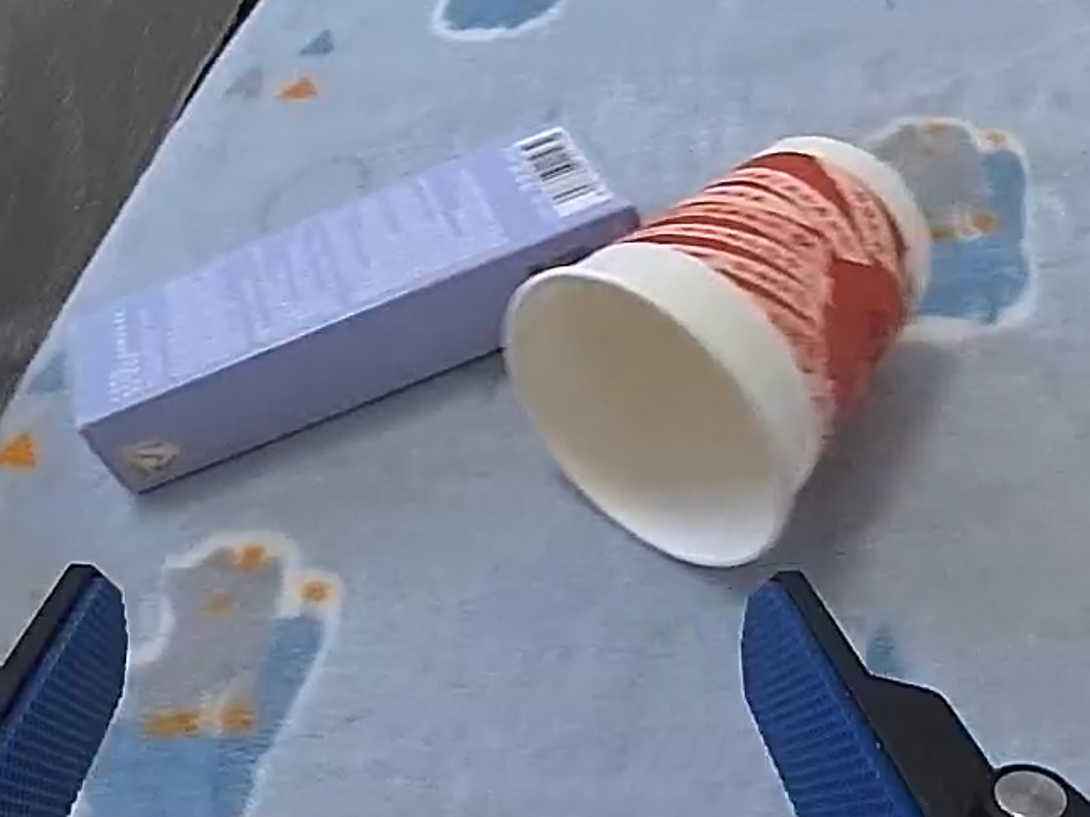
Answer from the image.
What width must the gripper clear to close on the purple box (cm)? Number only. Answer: 5.3
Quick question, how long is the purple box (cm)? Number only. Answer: 14.9
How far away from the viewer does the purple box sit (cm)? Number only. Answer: 25.2
